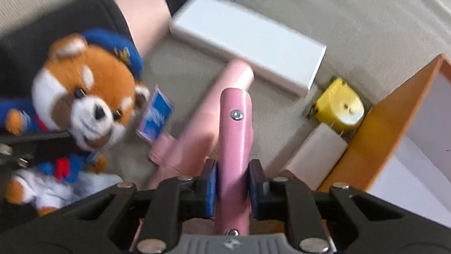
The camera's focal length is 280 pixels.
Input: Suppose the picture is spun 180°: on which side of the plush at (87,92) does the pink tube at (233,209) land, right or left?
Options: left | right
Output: left
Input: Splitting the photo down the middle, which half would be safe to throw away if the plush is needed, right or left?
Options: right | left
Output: right
